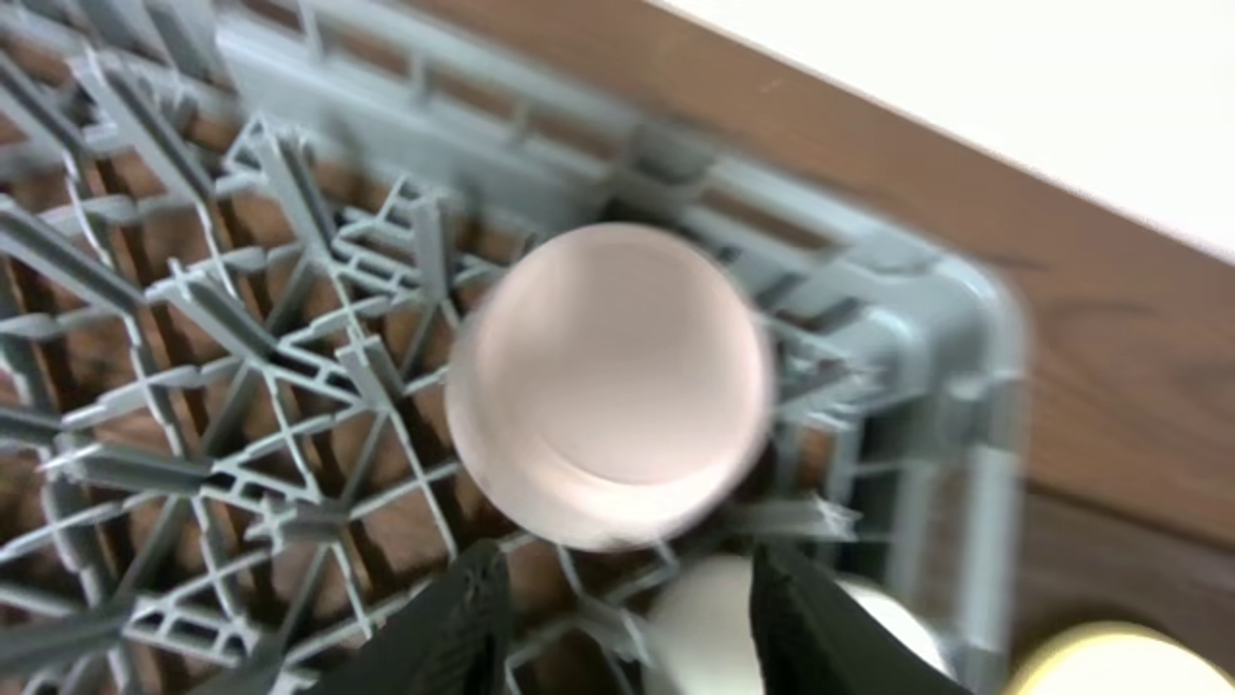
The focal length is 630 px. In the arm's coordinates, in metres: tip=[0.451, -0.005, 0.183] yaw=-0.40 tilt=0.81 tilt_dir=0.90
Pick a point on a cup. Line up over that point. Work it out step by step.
Cup: pixel (610, 383)
Where the gripper would land: (500, 557)
Gap right in the image: about 0.022 m
Gap up in the image: about 0.054 m
Image right, in the arm's axes = (cos(yaw), sin(yaw)) = (cos(-0.40), sin(-0.40)) = (0.921, -0.389)
Image up, in the arm's axes = (-sin(yaw), cos(yaw)) = (0.389, 0.921)
Move = gap right * image right + gap up * image up = 0.022 * (0.921, -0.389) + 0.054 * (0.389, 0.921) = (0.041, 0.041) m
Target = tip + move = (0.451, -0.005) + (0.041, 0.041) = (0.492, 0.036) m
Length of the move = sqrt(0.041^2 + 0.041^2) = 0.058 m
Already lined up (within 0.02 m)? 0.058 >= 0.02, so no
